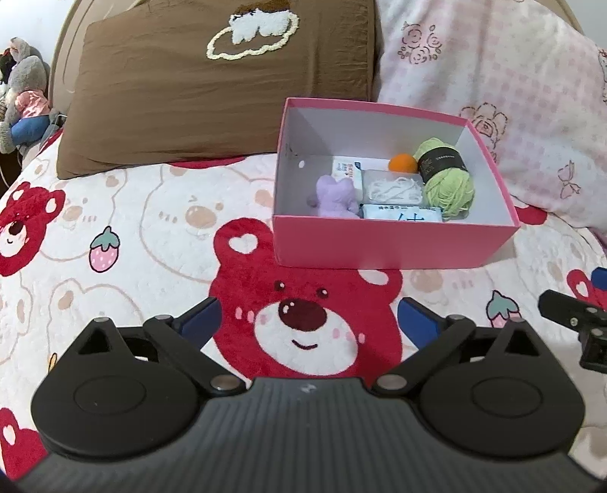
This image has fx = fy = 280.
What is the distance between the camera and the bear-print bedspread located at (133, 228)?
0.372m
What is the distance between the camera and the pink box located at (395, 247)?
0.303m
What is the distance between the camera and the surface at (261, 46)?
0.352m
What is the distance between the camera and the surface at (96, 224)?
0.372m
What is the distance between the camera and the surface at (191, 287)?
0.328m
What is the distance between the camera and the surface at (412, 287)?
0.337m
